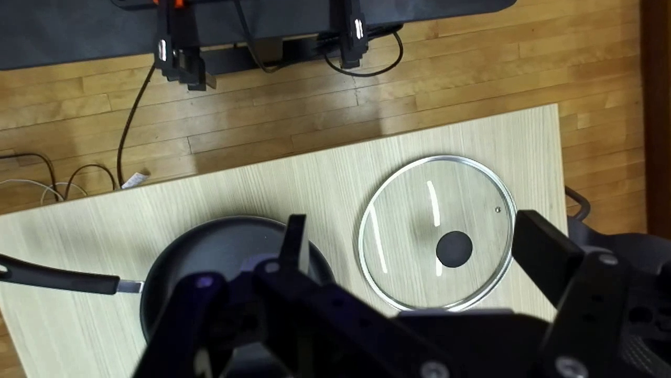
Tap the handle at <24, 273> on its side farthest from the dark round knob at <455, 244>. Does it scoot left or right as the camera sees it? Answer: right
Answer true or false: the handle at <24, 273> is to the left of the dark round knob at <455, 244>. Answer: true
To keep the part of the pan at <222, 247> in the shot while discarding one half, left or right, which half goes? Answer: right
